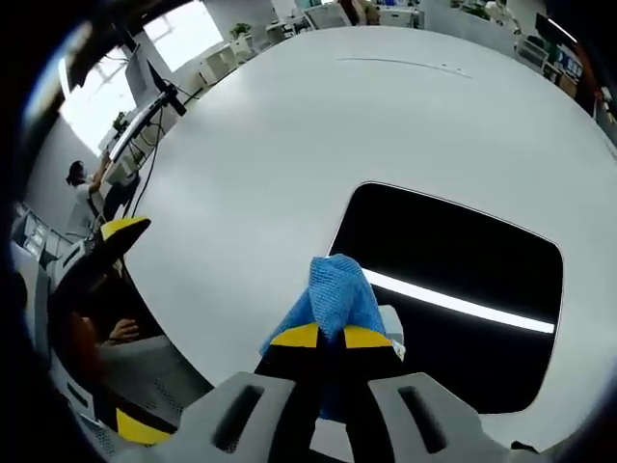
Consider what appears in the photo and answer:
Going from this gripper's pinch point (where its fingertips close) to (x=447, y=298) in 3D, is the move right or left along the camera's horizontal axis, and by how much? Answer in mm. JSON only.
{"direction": "right", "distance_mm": 79}

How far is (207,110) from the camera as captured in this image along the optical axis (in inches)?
15.27

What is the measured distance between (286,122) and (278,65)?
0.38 m

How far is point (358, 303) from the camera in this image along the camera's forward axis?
4.25 inches

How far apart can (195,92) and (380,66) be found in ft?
13.48

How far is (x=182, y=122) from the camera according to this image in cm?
41.3

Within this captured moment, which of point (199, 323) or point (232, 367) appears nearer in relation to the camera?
point (232, 367)

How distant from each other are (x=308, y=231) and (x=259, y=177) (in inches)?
3.79

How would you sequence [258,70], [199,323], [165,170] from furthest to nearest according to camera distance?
[258,70] → [165,170] → [199,323]

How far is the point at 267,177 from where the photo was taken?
214 mm

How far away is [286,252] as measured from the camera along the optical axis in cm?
17.0

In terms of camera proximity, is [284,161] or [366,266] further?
[284,161]

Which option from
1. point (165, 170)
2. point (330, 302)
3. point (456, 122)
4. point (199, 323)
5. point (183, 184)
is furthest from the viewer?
point (165, 170)

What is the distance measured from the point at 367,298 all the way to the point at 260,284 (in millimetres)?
94

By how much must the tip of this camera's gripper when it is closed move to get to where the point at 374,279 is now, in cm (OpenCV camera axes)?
(2.8, -2.3, 1.0)

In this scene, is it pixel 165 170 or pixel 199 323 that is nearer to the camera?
pixel 199 323

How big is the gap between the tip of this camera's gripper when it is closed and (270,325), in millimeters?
56

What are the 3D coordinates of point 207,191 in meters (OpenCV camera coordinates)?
(-0.146, -0.056, 0.234)

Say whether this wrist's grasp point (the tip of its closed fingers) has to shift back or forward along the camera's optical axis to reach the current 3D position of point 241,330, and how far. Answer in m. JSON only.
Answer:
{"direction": "forward", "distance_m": 0.022}

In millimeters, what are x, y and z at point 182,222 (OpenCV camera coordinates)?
(-180, -15, 223)

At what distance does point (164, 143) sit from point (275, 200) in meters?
0.48

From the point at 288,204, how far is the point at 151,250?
225mm

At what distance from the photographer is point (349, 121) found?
0.748ft

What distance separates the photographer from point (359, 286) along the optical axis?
0.11 metres

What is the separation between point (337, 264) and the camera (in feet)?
0.38

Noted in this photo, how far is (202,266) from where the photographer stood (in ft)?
0.61

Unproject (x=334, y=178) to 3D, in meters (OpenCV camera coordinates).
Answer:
(0.014, -0.053, 0.191)
